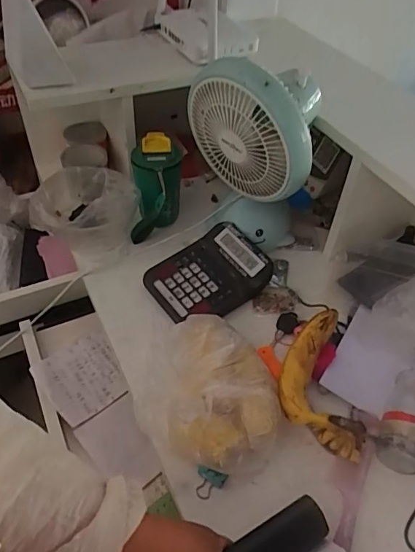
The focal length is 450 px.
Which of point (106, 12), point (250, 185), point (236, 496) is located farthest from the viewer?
point (106, 12)

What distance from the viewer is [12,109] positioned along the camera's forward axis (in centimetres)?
101.2

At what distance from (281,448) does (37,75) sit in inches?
27.75

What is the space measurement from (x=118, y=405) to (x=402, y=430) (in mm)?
407

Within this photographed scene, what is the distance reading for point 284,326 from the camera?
26.96 inches

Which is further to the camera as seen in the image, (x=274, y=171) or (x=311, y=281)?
(x=311, y=281)

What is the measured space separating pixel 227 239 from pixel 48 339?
1.186 ft

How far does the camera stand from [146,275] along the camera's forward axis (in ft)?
2.420

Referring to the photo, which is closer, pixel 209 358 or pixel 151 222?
pixel 209 358

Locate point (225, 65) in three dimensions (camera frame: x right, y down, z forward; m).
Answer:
(0.024, -0.283, 0.602)

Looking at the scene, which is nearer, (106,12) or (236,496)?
(236,496)

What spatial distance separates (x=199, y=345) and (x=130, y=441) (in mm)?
189

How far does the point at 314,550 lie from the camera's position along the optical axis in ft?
1.461

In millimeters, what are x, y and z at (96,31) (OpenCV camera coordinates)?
(-238, -524, 960)

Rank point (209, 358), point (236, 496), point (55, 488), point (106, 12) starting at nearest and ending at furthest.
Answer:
point (55, 488) < point (236, 496) < point (209, 358) < point (106, 12)

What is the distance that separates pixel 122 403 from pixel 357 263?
1.501ft

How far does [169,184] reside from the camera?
766 mm

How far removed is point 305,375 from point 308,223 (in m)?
0.383

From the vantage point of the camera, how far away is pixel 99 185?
829 millimetres

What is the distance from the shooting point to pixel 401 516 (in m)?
0.512

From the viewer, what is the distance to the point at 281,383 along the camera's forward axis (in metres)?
0.577

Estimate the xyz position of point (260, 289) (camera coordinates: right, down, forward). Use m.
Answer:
(0.084, 0.022, 0.719)

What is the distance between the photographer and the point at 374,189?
28.23 inches
